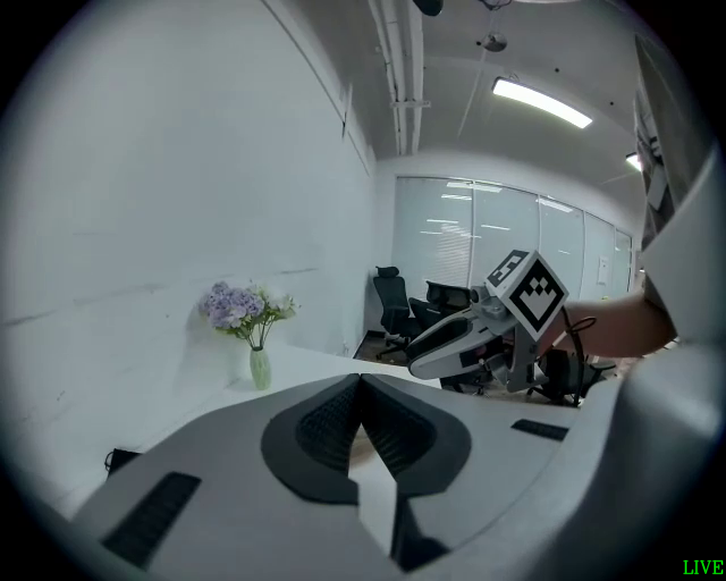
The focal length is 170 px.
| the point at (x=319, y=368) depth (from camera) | 53 cm |
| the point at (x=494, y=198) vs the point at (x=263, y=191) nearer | The point at (x=263, y=191) |
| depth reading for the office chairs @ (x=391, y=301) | 176 cm |
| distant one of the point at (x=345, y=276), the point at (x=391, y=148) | The point at (x=391, y=148) |
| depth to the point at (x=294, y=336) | 69 cm |
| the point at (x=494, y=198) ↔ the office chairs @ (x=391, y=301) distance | 182 cm |
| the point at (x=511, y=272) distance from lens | 14 cm |
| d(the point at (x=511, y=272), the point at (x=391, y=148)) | 247 cm |
